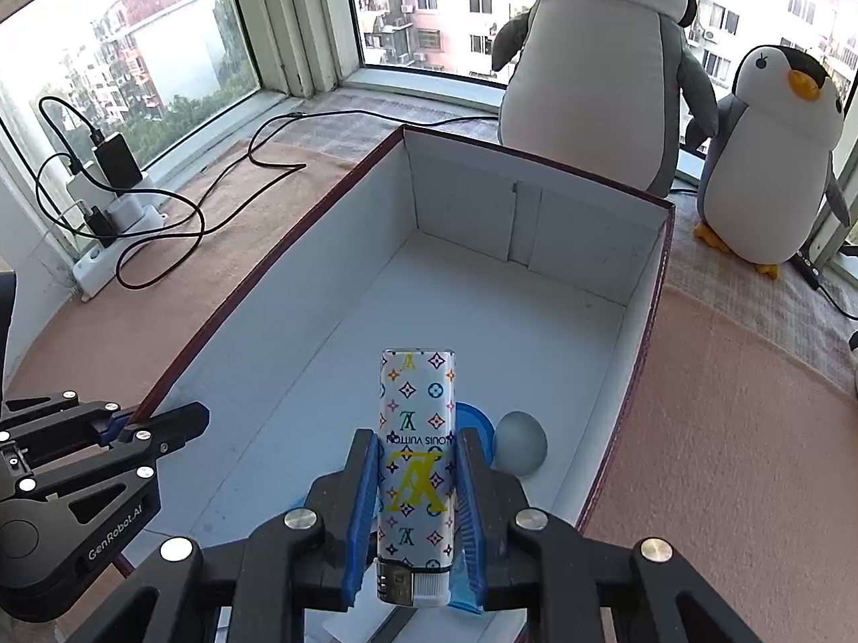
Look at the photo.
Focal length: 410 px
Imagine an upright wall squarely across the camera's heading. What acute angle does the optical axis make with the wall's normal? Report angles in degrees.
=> 55
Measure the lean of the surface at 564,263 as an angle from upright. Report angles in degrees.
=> 1
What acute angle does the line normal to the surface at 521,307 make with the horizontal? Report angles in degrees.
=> 90
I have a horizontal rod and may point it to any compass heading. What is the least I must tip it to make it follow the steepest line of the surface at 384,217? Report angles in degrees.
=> 89
